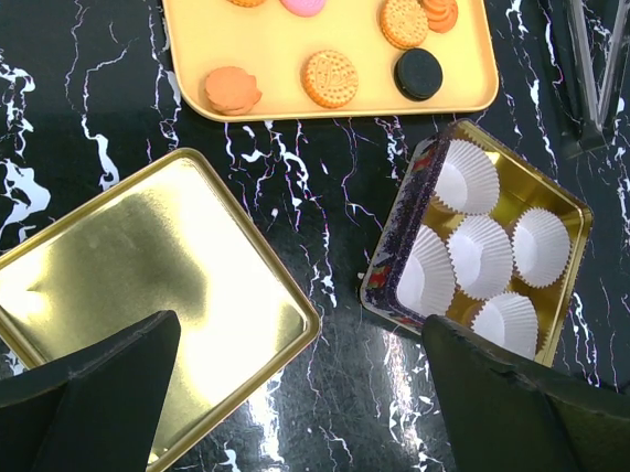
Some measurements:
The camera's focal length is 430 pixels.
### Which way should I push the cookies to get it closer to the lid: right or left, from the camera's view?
left

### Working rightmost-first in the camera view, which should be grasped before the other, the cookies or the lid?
the cookies

